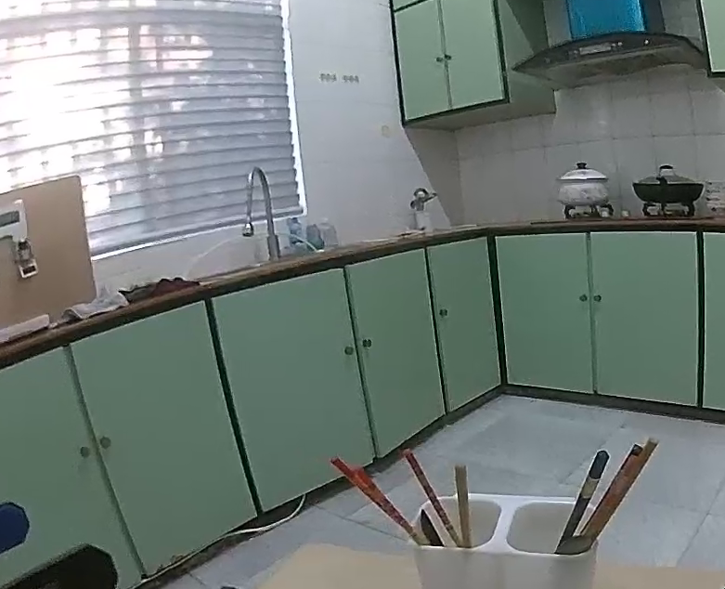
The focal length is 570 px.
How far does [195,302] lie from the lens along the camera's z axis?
1.57 meters

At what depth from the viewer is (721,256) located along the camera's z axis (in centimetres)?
176.1

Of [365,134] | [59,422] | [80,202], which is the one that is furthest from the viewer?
[365,134]

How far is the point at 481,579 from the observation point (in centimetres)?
40.0

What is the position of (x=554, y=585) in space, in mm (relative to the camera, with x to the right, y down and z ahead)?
(141, 217, 370)

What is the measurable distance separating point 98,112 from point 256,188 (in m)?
0.73

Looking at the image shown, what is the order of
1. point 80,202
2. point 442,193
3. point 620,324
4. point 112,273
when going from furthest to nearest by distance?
point 442,193, point 620,324, point 112,273, point 80,202

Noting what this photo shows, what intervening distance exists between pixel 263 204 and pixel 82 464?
50.95 inches

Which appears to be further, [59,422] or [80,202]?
[80,202]

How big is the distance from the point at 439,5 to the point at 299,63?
753mm

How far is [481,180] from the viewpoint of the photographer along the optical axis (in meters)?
3.13

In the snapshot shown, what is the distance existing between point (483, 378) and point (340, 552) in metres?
1.92

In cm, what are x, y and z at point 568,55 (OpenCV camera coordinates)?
(79.4, -105.1, 216.1)

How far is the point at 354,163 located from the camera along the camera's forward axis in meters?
2.70

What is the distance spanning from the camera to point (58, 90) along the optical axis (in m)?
1.76

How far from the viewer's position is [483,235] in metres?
2.49

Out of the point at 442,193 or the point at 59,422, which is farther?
the point at 442,193

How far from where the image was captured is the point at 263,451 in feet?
5.57

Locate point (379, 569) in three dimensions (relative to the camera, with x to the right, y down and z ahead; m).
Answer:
(0.011, 0.301, 0.580)

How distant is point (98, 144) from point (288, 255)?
91.2 centimetres

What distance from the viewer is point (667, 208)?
6.993ft

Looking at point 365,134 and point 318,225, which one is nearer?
point 318,225

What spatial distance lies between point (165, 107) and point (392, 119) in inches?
47.77
